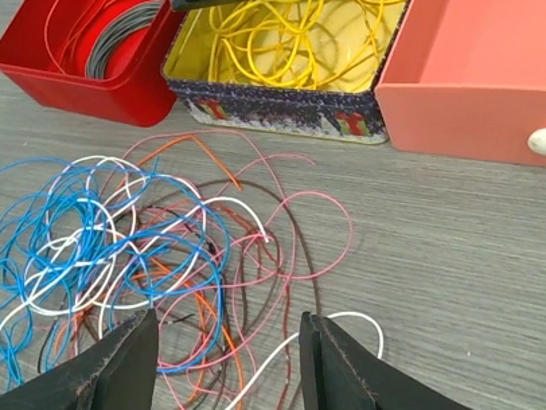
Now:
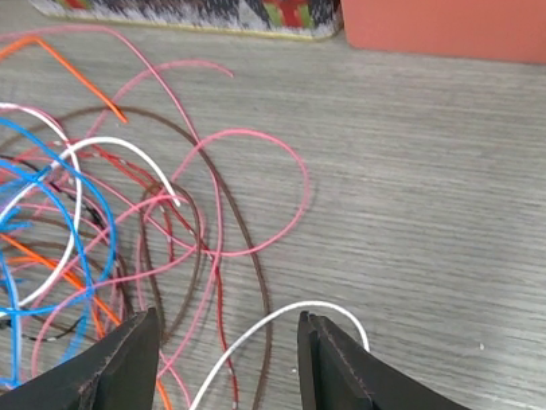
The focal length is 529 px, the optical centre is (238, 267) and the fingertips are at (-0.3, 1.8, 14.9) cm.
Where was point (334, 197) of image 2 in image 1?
[374, 245]
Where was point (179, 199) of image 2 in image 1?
[268, 238]
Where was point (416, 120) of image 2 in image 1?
[435, 197]
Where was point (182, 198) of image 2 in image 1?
[270, 237]
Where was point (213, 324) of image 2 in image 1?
[280, 325]
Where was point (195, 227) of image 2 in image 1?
[276, 259]
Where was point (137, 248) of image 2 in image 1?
[236, 271]
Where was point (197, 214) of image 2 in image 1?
[278, 251]
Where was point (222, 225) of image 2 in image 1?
[295, 259]
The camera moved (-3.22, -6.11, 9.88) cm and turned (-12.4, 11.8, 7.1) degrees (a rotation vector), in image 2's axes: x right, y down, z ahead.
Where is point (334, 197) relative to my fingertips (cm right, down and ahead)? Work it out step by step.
Same point in image 1: (374, 245)
Lens distortion: small
Without the rotation = (374, 245) rotated by (12.4, -11.8, -7.1) degrees = (254, 120)
Parallax in x = 254 - 334 = -80 px
Pixels from centre = 254 - 238 = 16 px
Depth = (focal length * move right - pixels from centre * move ahead) / parallax = (529 * (-3.22) - 16 * 9.88) / (-80) = (-1703.38 - 158.08) / (-80) = -1861.46 / (-80) = 23.3 cm
Right of the camera = (x - centre x) * depth / focal length = (334 - 238) * 23.3 / 529 = 4.2 cm
Down from the camera = (y - centre y) * depth / focal length = (197 - 267) * 23.3 / 529 = -3.1 cm
From the fingertips = (right, down, depth) - fingertips = (4.2, -3.1, 23.3) - (-0.3, 1.8, 14.9) = (4.5, -4.9, 8.4) cm
If I closed now, would that point be between the fingertips? no
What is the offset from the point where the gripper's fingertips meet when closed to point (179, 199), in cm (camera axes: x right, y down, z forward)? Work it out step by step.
Same point in image 1: (268, 238)
Lens distortion: small
Without the rotation = (268, 238) rotated by (12.4, -11.8, -7.1) degrees = (146, 122)
Parallax in y = 122 - 199 = -77 px
Pixels from centre = 122 - 267 = -145 px
Depth = (focal length * move down - pixels from centre * move ahead) / parallax = (529 * (-6.11) - (-145) * 9.88) / (-77) = (-3232.19 - (-1432.6)) / (-77) = -1799.59 / (-77) = 23.4 cm
Right of the camera = (x - centre x) * depth / focal length = (179 - 238) * 23.4 / 529 = -2.6 cm
Down from the camera = (y - centre y) * depth / focal length = (199 - 267) * 23.4 / 529 = -3.0 cm
From the fingertips = (right, down, depth) - fingertips = (-2.6, -3.0, 23.4) - (-0.3, 1.8, 14.9) = (-2.3, -4.8, 8.5) cm
If I closed now, would that point be between the fingertips? no
